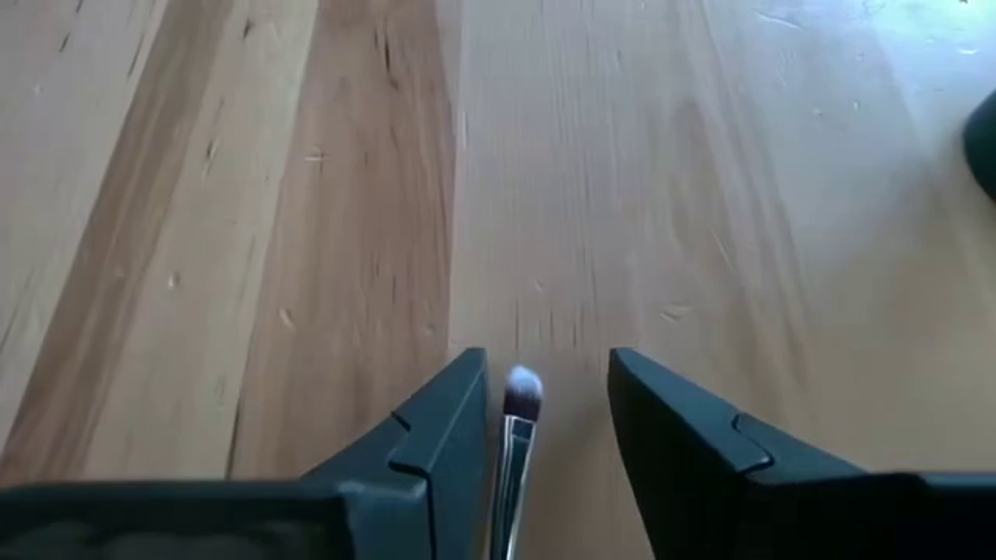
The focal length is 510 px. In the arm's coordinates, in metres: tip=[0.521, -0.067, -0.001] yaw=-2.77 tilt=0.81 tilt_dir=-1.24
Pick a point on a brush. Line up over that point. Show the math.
Brush: at (523, 389)
Spot straight below the gripper: (557, 365)
Gap right in the picture ≈ -0.007 m
Gap up in the picture ≈ -0.006 m
Picture right, in the arm's axes = (cos(yaw), sin(yaw)) = (cos(-2.77), sin(-2.77)) = (-0.932, -0.363)
Picture up, in the arm's axes = (-sin(yaw), cos(yaw)) = (0.363, -0.932)
Move = gap right · picture right + gap up · picture up = -0.007 · (-0.932, -0.363) + (-0.006) · (0.363, -0.932) = (0.004, 0.008) m
New position = tip + move = (0.521, -0.067) + (0.004, 0.008) = (0.525, -0.059) m
Length of the move = √(0.004² + 0.008²) = 0.009 m
Already lined up (within 0.02 m)? 0.009 < 0.02, so yes
